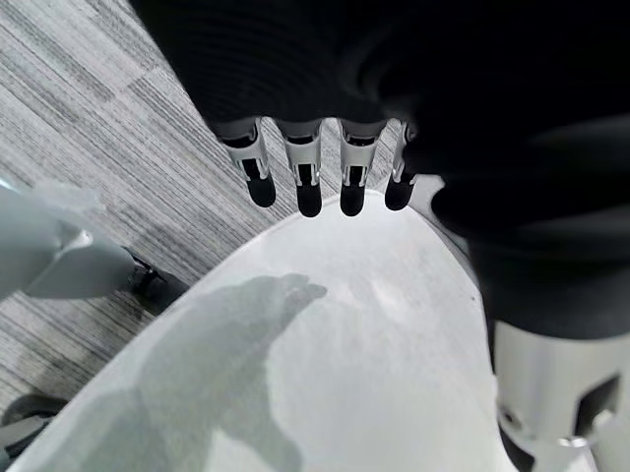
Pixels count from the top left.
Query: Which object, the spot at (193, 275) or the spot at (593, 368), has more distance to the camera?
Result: the spot at (193, 275)
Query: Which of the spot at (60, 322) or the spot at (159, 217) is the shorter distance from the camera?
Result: the spot at (60, 322)
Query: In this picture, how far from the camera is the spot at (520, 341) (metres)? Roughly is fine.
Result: about 0.07 metres
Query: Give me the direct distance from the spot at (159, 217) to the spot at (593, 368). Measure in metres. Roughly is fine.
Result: about 0.70 metres
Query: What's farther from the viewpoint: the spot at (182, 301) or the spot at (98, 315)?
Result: the spot at (98, 315)
